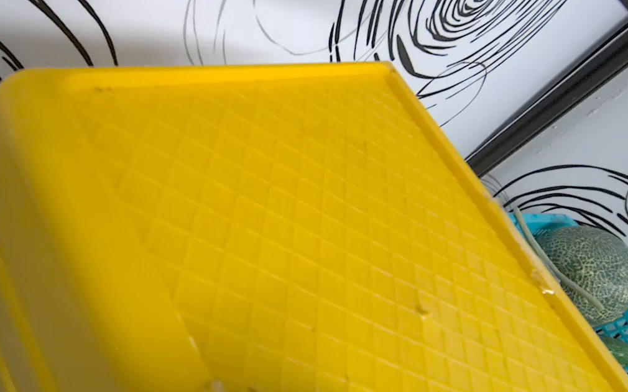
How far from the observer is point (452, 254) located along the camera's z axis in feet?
0.562

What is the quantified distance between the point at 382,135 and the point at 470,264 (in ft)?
0.203

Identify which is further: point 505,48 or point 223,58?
point 505,48

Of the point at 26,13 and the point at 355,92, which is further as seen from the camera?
the point at 26,13

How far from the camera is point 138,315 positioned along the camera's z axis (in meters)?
0.079

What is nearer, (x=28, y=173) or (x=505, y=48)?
(x=28, y=173)

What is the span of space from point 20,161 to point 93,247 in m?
0.029

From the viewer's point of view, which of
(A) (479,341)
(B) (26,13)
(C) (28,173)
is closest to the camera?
(C) (28,173)

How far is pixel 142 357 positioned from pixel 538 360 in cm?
14.9

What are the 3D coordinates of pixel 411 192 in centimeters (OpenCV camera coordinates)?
(3.8, 0.0, 17.9)

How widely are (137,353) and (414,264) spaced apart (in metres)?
0.103

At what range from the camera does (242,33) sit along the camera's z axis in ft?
1.106

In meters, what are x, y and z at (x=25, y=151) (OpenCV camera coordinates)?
(-0.066, -0.010, 0.088)

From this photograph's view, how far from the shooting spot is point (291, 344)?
0.336ft

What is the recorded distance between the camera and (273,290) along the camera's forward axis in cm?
10.8

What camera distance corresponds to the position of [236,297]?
100mm

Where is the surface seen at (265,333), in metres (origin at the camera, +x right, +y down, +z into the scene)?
(-0.012, 0.032, 0.099)

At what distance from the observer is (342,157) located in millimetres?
163

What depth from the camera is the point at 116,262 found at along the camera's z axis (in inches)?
3.23

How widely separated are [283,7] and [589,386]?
0.296 metres

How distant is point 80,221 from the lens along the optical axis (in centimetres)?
8.3

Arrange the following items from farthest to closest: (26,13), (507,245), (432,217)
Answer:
(26,13), (507,245), (432,217)

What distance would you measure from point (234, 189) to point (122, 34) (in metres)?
0.224
